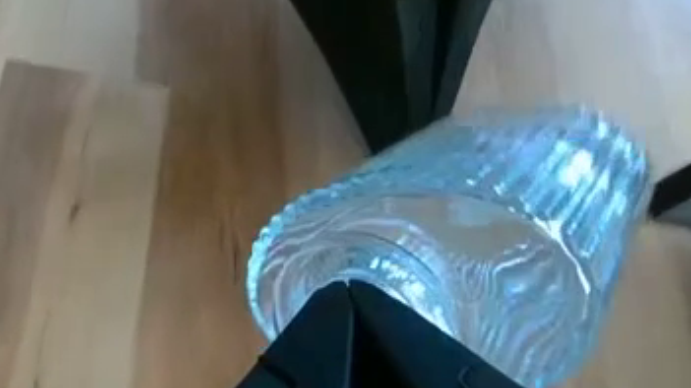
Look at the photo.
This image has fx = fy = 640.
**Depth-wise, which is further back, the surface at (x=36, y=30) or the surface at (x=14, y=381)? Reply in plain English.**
Checking the surface at (x=36, y=30) against the surface at (x=14, y=381), the farther from the camera turns out to be the surface at (x=36, y=30).

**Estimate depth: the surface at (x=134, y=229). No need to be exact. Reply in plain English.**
From where the picture was taken, the surface at (x=134, y=229) is about 16 centimeters away.

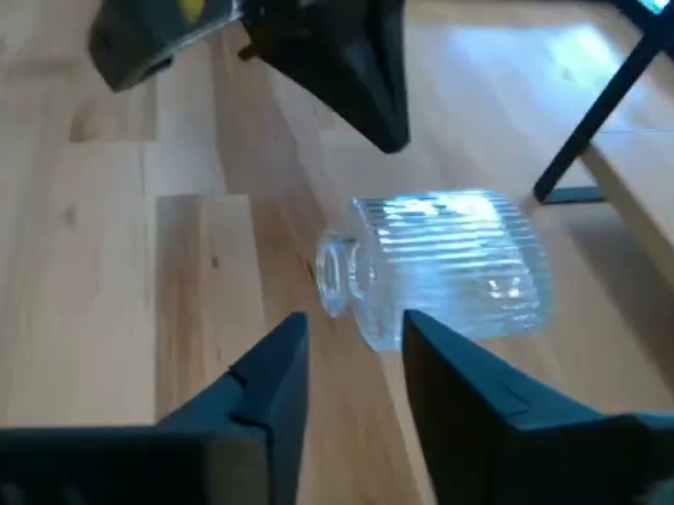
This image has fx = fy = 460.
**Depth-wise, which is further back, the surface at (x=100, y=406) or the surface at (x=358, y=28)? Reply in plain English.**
Checking the surface at (x=100, y=406) against the surface at (x=358, y=28), the farther from the camera turns out to be the surface at (x=358, y=28).

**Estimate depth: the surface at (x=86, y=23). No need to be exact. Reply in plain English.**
From where the picture was taken, the surface at (x=86, y=23) is about 29 centimeters away.

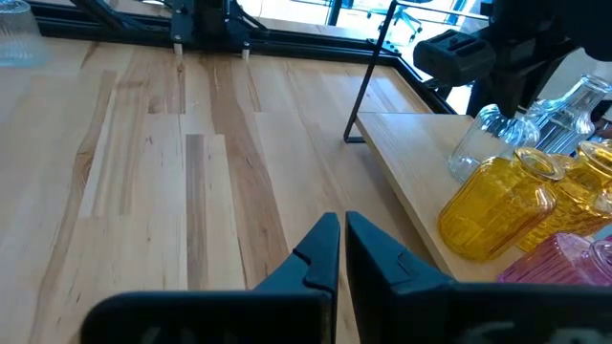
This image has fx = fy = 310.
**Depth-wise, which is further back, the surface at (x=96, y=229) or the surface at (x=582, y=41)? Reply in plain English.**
Checking the surface at (x=96, y=229) against the surface at (x=582, y=41), the farther from the camera turns out to be the surface at (x=96, y=229).

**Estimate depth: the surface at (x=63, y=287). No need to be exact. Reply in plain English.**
From where the picture was taken, the surface at (x=63, y=287) is about 23 centimeters away.

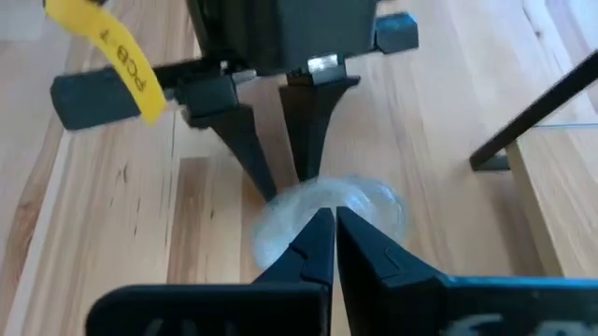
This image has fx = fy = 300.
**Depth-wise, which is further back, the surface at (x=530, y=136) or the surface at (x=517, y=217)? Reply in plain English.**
Checking the surface at (x=530, y=136) against the surface at (x=517, y=217), the farther from the camera turns out to be the surface at (x=517, y=217).

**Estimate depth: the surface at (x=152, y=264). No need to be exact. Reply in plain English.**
From where the picture was taken, the surface at (x=152, y=264) is about 19 centimeters away.

